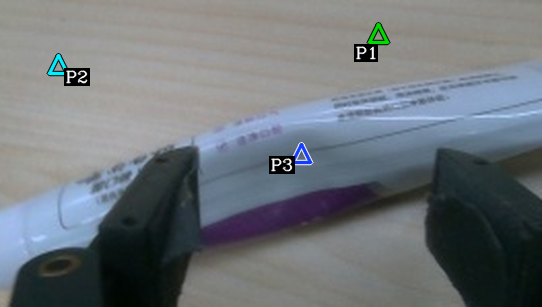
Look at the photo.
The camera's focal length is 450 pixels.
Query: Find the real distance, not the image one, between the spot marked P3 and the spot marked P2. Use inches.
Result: 4.6 inches
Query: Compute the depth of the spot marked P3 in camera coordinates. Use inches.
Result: 5.1 inches
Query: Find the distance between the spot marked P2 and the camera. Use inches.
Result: 7.2 inches
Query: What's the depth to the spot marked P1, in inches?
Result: 6.5 inches
